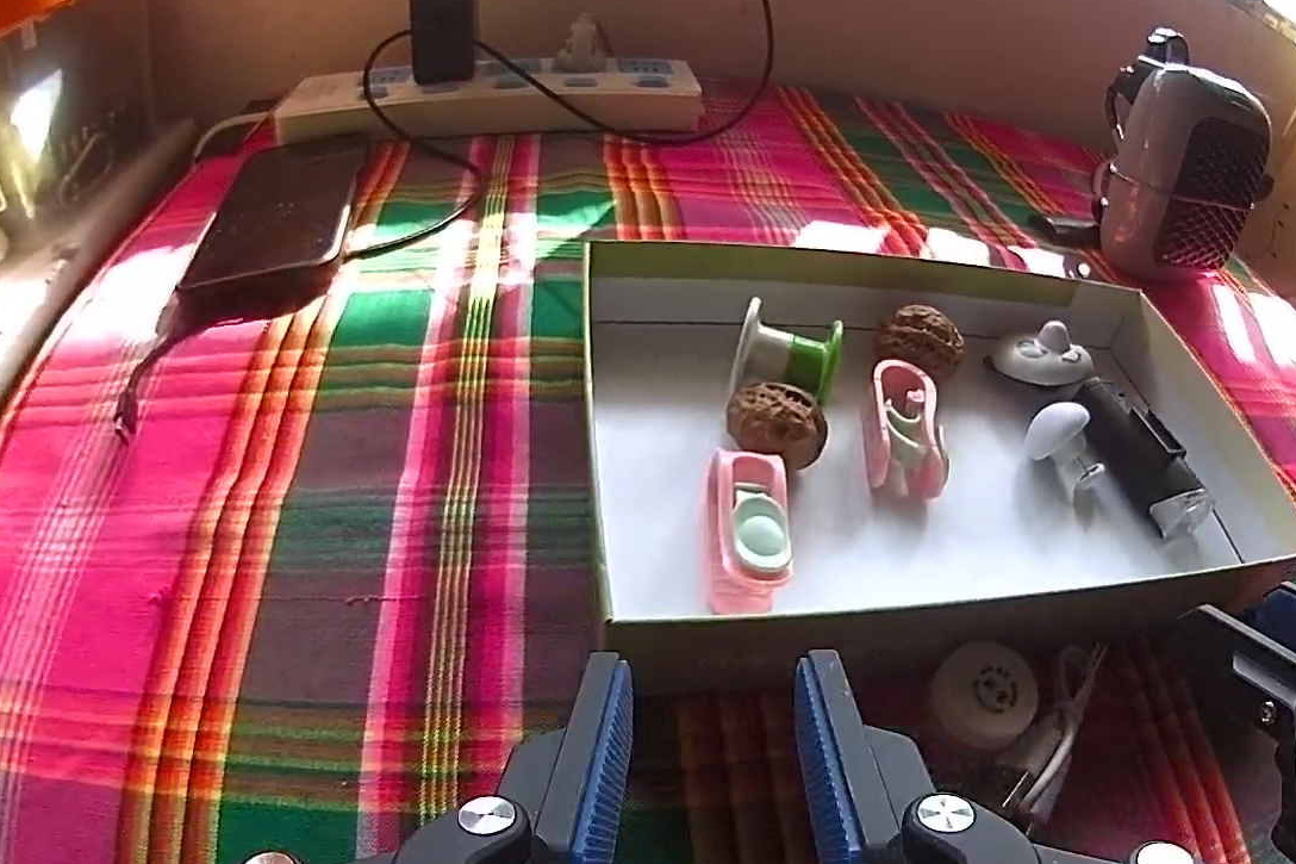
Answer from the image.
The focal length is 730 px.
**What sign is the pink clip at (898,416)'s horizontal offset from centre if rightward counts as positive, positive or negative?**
positive

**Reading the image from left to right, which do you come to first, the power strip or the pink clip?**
the power strip

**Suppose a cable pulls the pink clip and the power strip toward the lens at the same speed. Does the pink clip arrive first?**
yes

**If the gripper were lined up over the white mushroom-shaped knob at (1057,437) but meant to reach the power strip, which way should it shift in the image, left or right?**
left

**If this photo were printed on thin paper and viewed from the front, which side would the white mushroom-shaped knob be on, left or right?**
right

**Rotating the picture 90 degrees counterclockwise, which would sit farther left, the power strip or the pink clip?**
the power strip

